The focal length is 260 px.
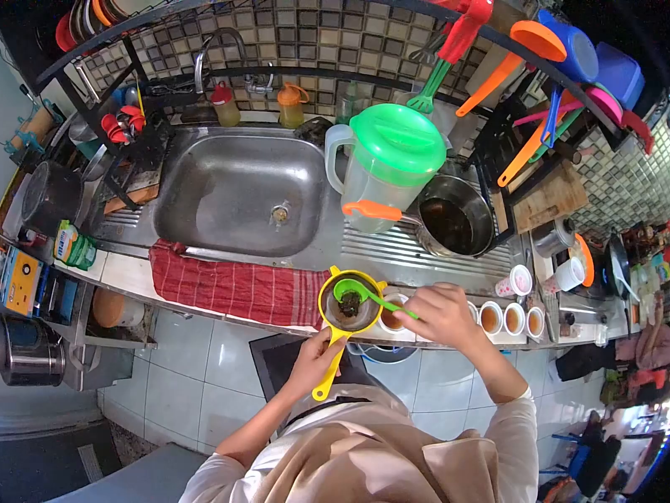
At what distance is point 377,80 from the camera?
55.5 centimetres

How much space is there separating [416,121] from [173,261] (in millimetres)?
566

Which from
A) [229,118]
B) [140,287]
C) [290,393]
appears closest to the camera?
[290,393]

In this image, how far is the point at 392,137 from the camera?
37.0cm

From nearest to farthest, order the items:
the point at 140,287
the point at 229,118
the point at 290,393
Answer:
the point at 290,393 < the point at 140,287 < the point at 229,118

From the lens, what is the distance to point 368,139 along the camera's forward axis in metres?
0.373

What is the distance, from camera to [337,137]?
1.242ft

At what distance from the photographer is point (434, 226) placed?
0.606 m

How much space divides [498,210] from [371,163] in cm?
36.2

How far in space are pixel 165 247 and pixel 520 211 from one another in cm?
82.0

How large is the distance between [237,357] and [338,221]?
1069 millimetres

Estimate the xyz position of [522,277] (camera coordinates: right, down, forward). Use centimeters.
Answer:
(47.1, 6.0, 51.4)

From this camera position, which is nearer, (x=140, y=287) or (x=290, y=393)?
(x=290, y=393)

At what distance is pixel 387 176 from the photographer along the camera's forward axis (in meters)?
0.407

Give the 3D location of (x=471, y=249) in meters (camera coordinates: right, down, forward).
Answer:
(0.347, -0.008, 0.587)

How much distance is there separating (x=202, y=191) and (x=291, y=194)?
285 millimetres

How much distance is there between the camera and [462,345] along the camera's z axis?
0.291m

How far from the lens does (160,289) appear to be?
1.571 ft

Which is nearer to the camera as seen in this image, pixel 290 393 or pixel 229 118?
pixel 290 393

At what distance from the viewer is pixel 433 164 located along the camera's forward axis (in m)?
0.388

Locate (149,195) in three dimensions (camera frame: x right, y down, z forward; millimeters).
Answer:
(-507, -162, 566)

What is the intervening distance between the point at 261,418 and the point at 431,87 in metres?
0.555
